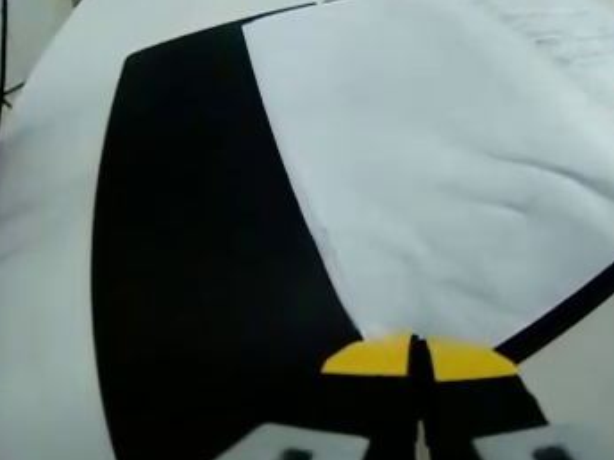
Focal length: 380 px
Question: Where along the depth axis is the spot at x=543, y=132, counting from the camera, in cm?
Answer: 16.4

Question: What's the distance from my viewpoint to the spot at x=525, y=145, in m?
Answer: 0.162

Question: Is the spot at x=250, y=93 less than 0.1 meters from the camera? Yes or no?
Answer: No

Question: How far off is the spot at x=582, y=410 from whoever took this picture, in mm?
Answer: 97

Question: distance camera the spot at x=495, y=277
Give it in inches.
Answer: 5.2

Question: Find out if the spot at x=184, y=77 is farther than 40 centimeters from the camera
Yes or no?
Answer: No

